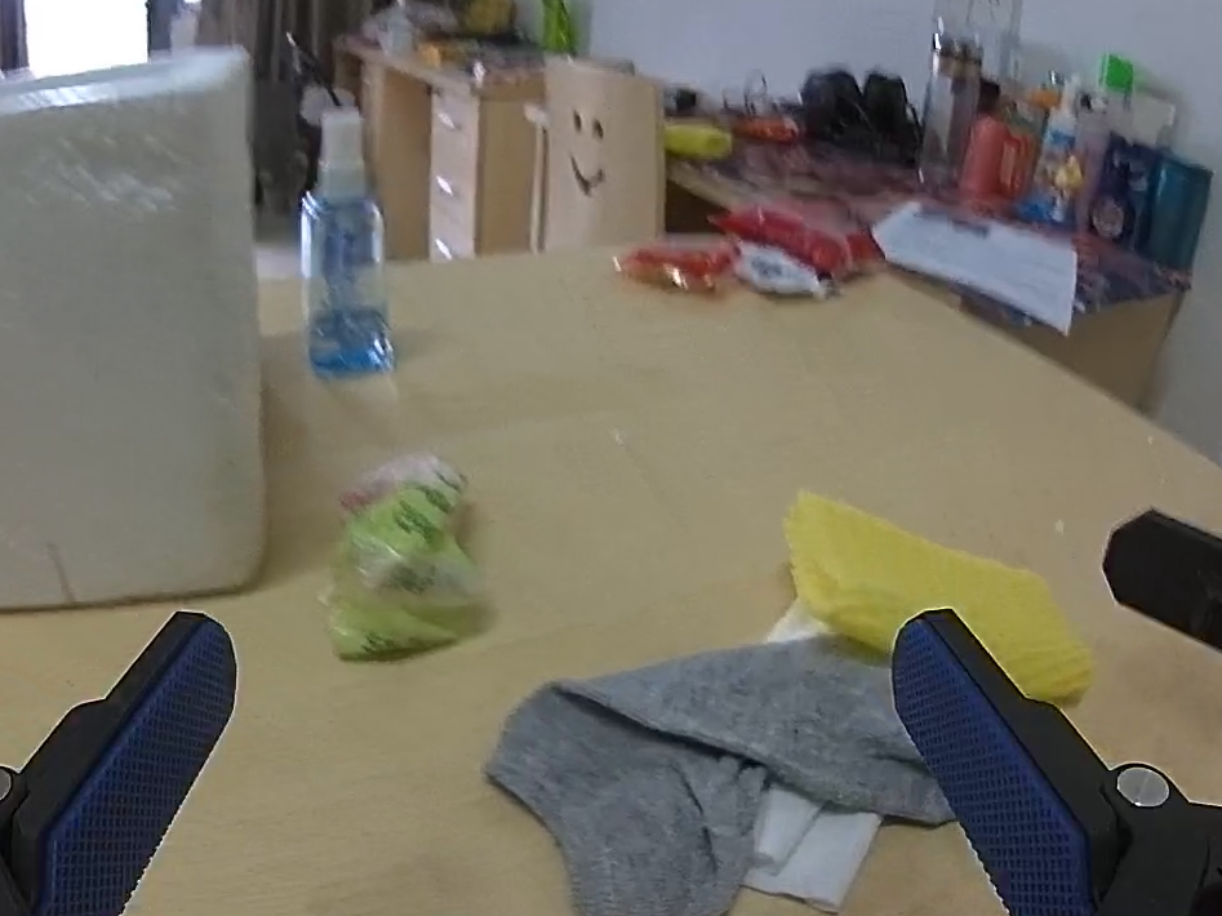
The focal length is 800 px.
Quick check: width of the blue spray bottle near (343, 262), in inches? 1.5 inches.
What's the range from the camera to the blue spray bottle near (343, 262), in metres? 0.364 metres.
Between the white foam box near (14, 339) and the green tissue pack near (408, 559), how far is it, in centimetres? 12.9 centimetres.
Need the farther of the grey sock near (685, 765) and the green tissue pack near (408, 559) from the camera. The green tissue pack.
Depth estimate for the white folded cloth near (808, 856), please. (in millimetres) 168 millimetres.
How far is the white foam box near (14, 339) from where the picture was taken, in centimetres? 18.0 centimetres.
